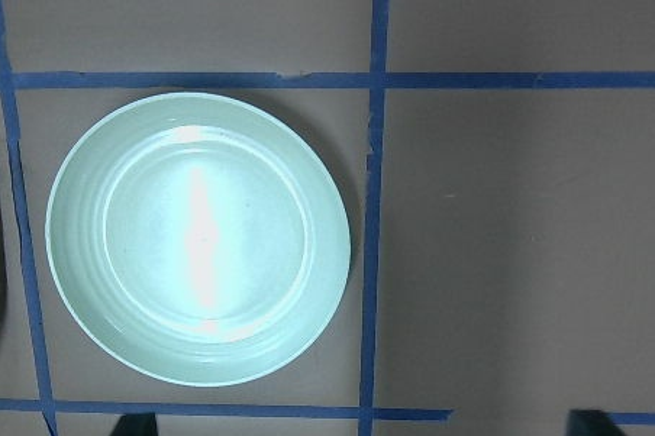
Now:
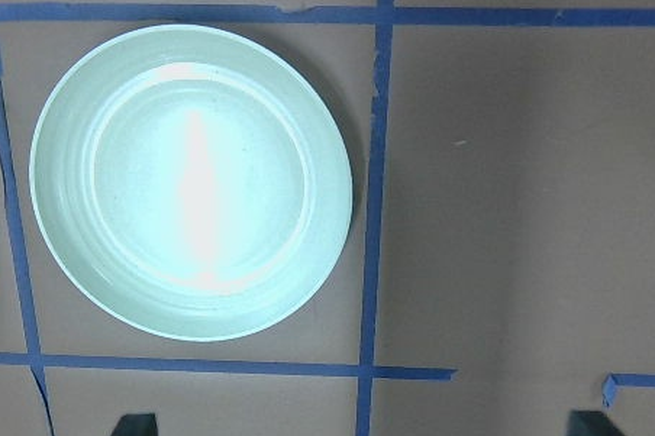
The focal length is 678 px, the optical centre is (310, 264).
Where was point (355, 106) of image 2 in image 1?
[351, 163]
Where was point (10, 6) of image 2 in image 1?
[29, 75]
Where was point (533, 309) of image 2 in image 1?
[525, 351]
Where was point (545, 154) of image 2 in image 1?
[531, 205]
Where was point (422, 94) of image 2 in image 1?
[414, 152]
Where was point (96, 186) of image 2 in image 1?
[107, 240]
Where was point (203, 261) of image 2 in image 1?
[209, 310]
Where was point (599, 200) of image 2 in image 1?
[583, 248]
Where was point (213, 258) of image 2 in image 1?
[219, 307]
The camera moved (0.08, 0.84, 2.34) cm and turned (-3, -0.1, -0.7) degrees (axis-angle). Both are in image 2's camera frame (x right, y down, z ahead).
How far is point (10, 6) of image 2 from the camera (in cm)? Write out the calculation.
Same point in image 1: (29, 75)
Lens distortion: small
Without the rotation = (29, 75) rotated by (3, 0.1, 0.7) degrees = (28, 33)
Shift in y = 33 - 6 = 27 px
Pixels from centre = 33 - 264 = -231 px
Depth = (focal length * move down - pixels from centre * move ahead) / shift = (678 * 0.84 - (-231) * 2.34) / 27 = (569.52 - (-540.54)) / 27 = 1110.06 / 27 = 41.1 cm
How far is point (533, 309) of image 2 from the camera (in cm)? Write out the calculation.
Same point in image 1: (525, 351)
Lens distortion: small
Without the rotation = (525, 351) rotated by (3, 0.1, 0.7) degrees = (524, 318)
Shift in x = 524 - 533 = -9 px, too small to triangulate
Estimated depth ~ 45.4 cm
